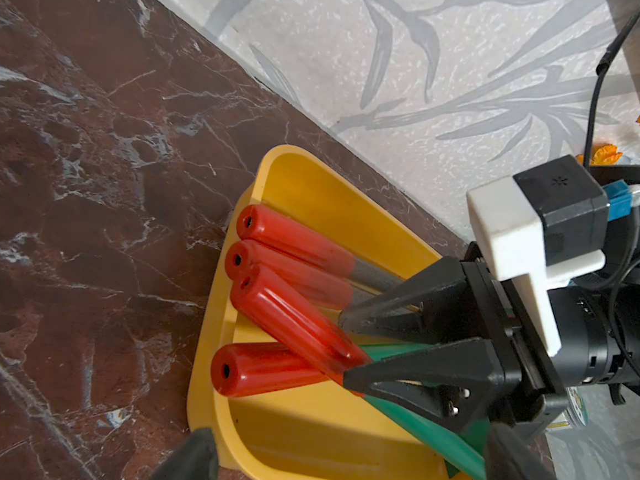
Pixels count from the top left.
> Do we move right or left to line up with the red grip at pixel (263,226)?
Left
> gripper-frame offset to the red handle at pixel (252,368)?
Left: 5.0 cm, down: 5.4 cm, forward: 7.8 cm
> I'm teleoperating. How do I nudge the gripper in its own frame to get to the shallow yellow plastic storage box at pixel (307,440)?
Left: 3.7 cm, down: 19.4 cm, forward: 14.2 cm
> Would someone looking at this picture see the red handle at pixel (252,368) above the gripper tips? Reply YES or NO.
YES
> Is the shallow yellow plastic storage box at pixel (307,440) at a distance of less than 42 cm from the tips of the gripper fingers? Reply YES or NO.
YES
